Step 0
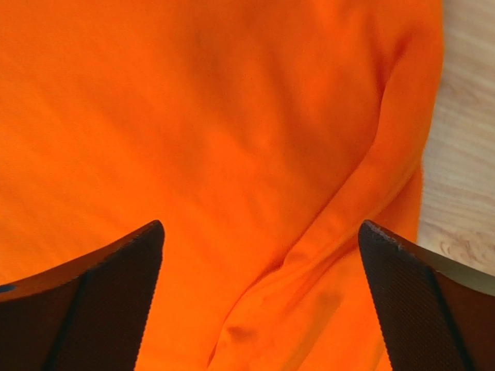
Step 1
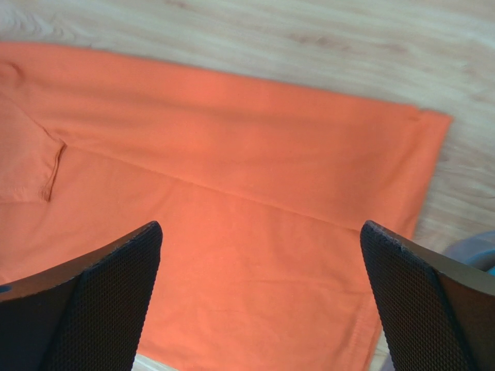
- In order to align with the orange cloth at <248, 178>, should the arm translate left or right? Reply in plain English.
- Aligning the TCP with the orange cloth at <248, 178> requires a shift to the left.
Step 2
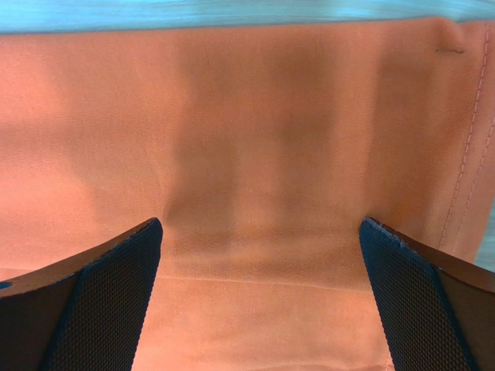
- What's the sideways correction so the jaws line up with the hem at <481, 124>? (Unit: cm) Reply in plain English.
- To be in line with the hem at <481, 124>, the fingertips should slide 8.5 cm right.
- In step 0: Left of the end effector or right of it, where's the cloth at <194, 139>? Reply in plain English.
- Relative to my fingers, the cloth at <194, 139> is on my left.
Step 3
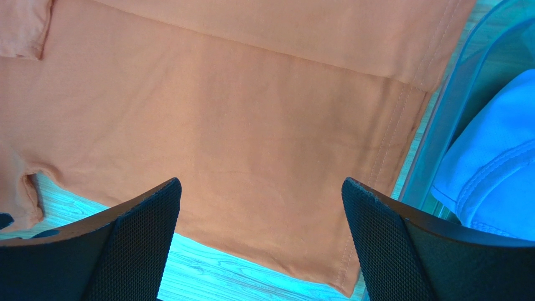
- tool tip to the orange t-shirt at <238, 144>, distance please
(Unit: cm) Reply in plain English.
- The distance separating the orange t-shirt at <238, 144> from the fingertips is 11.9 cm.
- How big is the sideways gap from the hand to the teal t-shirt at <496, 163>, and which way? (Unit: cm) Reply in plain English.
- Lining my fingers up with the teal t-shirt at <496, 163> takes a sideways move of 15.9 cm right.
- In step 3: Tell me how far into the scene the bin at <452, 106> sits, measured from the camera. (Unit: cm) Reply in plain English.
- The distance between the lens and the bin at <452, 106> is 21.7 cm.
